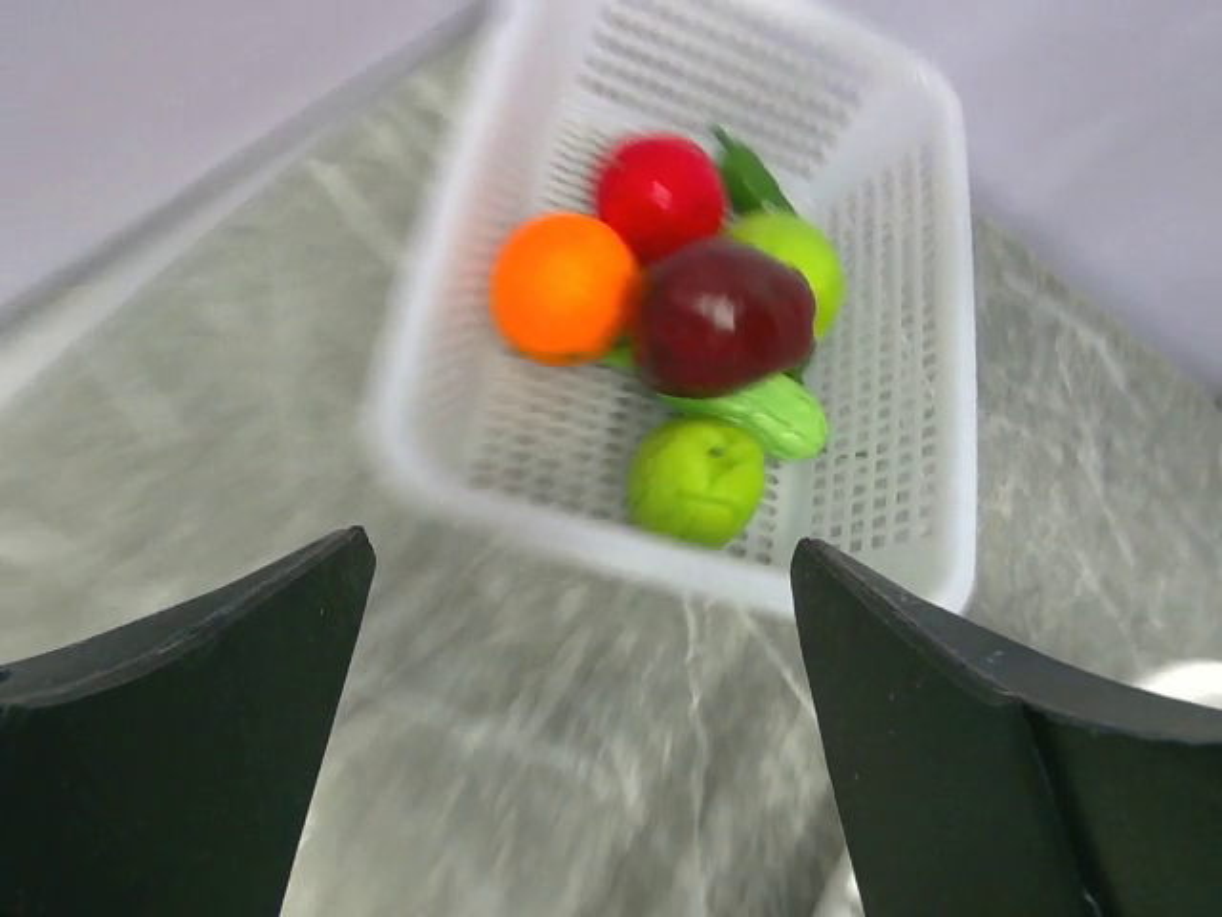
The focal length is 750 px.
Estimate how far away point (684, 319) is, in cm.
31.9
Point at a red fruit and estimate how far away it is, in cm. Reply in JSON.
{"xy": [659, 191], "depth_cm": 38.2}
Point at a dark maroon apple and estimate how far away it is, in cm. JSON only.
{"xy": [722, 323], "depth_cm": 32.0}
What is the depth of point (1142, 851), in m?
0.06
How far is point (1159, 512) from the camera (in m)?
0.53
